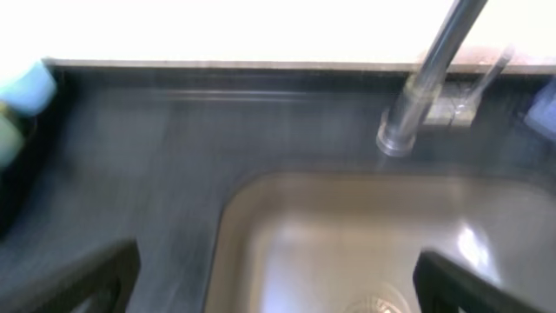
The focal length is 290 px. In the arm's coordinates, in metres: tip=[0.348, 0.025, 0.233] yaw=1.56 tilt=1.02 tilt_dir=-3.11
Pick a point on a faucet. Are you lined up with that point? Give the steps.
Faucet: pixel (426, 79)
Spot straight below the gripper: (288, 303)
Offset right in the picture ≈ 0.143 m
Offset up in the picture ≈ 0.204 m
Picture right, in the arm's axes = (cos(yaw), sin(yaw)) = (cos(1.56), sin(1.56)) = (0.011, 1.000)
Picture up, in the arm's axes = (-sin(yaw), cos(yaw)) = (-1.000, 0.011)
Move = offset right × picture right + offset up × picture up = 0.143 × (0.011, 1.000) + 0.204 × (-1.000, 0.011) = (-0.202, 0.145) m
Target = tip + move = (0.348, 0.025) + (-0.202, 0.145) = (0.146, 0.170) m
Distance to move = √((-0.202)² + 0.145²) = 0.249 m
Lined up (within 0.02 m)? 0.249 ≥ 0.02, so no
